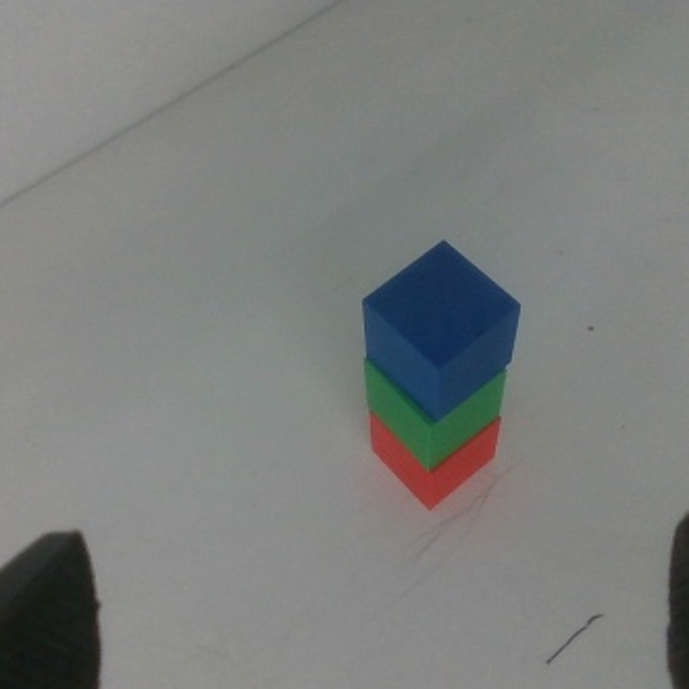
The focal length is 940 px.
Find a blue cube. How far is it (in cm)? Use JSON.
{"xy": [440, 313], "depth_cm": 39.9}
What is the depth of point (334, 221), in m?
0.651
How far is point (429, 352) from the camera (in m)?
0.391
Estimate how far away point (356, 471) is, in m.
0.543
